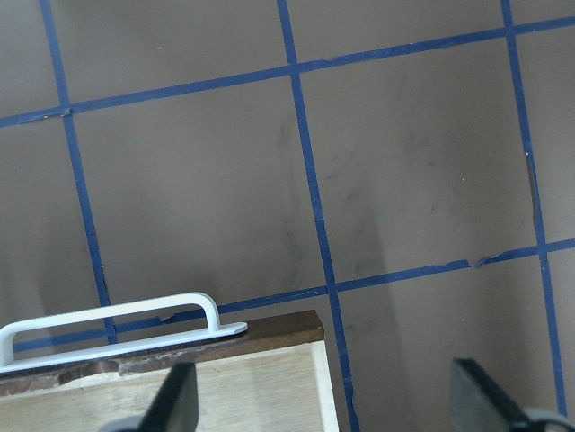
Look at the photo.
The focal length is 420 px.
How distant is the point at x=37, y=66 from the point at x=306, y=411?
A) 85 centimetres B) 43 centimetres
B

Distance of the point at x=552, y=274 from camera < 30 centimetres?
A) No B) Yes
A

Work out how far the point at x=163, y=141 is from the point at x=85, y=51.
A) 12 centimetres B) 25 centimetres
A

